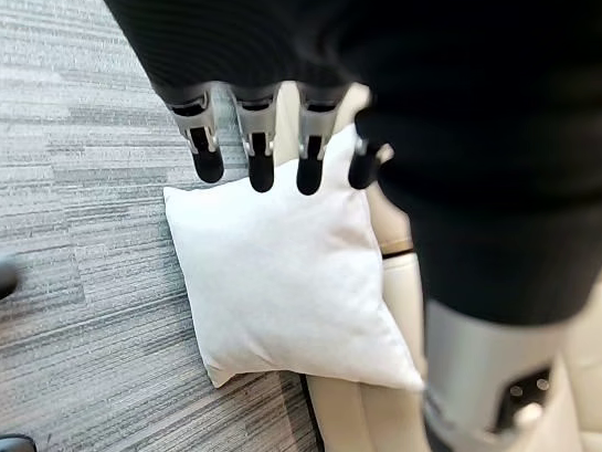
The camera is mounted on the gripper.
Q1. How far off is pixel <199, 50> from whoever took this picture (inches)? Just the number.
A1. 3

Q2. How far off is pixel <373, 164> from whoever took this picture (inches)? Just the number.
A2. 6

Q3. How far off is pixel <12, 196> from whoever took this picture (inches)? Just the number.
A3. 21

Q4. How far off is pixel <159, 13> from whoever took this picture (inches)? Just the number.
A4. 3

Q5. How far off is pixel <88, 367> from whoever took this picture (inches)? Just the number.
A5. 22

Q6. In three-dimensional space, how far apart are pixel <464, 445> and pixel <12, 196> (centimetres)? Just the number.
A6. 66

